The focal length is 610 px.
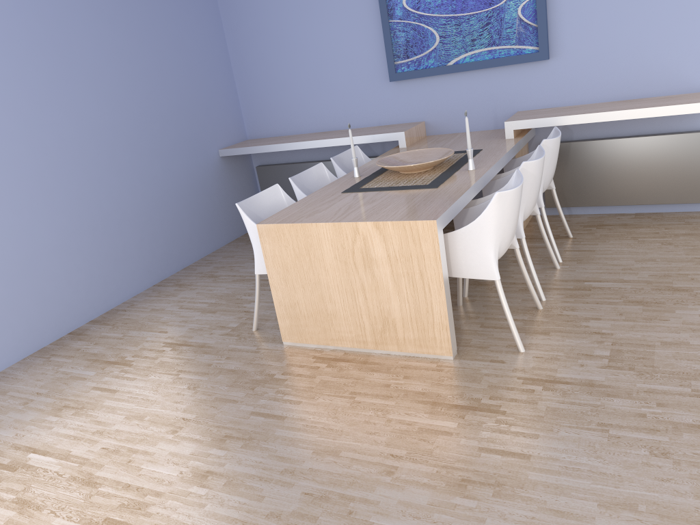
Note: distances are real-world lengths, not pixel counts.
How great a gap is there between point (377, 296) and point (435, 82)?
98.6 inches

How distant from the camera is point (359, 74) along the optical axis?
5.12 m

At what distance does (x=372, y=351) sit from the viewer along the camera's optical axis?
3173 mm

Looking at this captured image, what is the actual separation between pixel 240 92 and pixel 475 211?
3272 mm

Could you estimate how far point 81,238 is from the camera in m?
4.24

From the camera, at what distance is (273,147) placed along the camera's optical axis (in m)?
5.23

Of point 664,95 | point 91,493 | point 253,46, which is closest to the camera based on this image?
point 91,493

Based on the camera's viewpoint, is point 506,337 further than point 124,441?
Yes

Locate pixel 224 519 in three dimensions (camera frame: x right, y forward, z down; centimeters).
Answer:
(-45, 218, 92)

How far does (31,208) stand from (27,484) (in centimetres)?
197

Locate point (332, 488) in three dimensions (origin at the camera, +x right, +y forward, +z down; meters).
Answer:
(-0.06, 2.24, 0.83)

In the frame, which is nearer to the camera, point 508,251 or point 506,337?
point 506,337

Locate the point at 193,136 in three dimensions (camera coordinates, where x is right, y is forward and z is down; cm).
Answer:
(-134, 522, -109)

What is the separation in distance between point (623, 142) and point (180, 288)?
3.44 meters

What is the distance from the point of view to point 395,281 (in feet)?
9.67

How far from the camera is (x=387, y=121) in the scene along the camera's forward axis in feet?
17.0

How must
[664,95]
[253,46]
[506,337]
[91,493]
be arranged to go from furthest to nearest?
[253,46] → [664,95] → [506,337] → [91,493]

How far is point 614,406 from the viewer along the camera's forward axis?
242 centimetres

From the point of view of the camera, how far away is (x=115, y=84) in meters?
4.48

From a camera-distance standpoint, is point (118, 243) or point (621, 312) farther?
point (118, 243)

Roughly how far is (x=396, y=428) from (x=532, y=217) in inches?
113

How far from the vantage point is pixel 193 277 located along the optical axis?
4.86 metres

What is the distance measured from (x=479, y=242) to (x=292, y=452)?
1.27m
